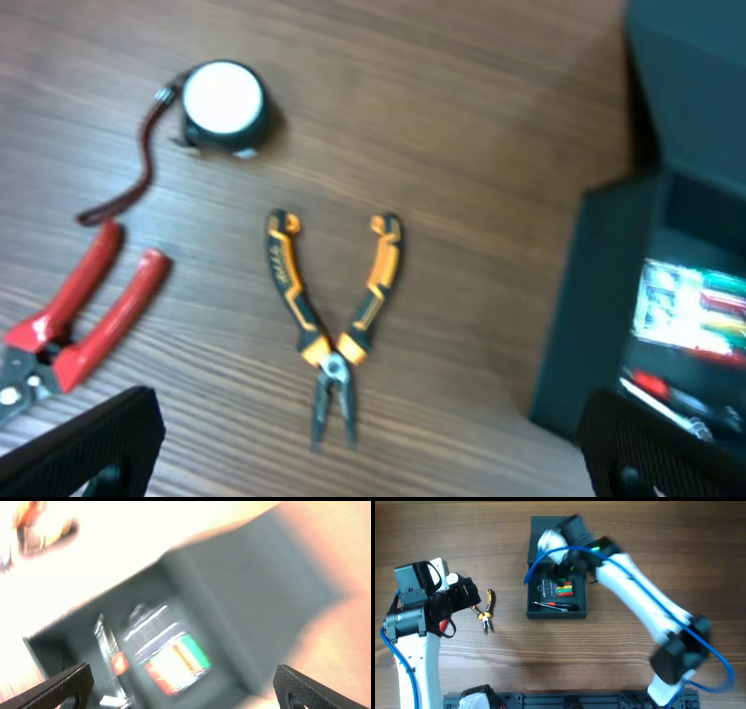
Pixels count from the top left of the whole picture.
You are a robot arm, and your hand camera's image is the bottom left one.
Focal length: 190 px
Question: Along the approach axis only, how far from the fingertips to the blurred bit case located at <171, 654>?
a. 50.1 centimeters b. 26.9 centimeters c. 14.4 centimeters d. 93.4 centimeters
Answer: c. 14.4 centimeters

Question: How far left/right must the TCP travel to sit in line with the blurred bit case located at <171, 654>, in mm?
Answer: 19 millimeters left

